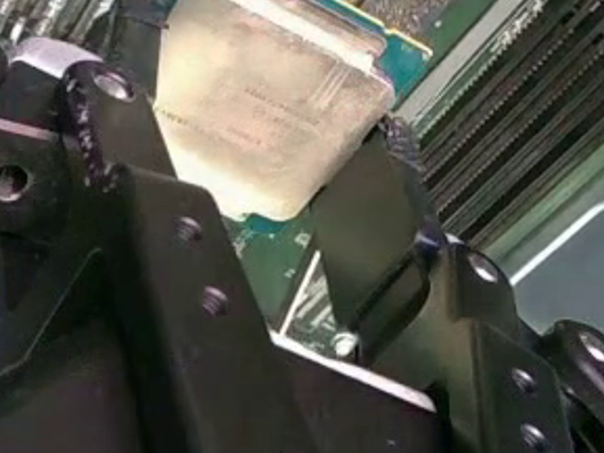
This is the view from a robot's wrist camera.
the point at (243, 449) depth (from camera)	65 mm
camera-to-point at (521, 358) distance	104 mm
Euclidean distance the point at (243, 449) to the point at (408, 447)	28 mm
farther from viewpoint the point at (203, 80) vs the point at (429, 414)	The point at (203, 80)
the point at (101, 92) observed depth	106 mm
the point at (408, 447)-to-point at (306, 297) depth gap	164 mm
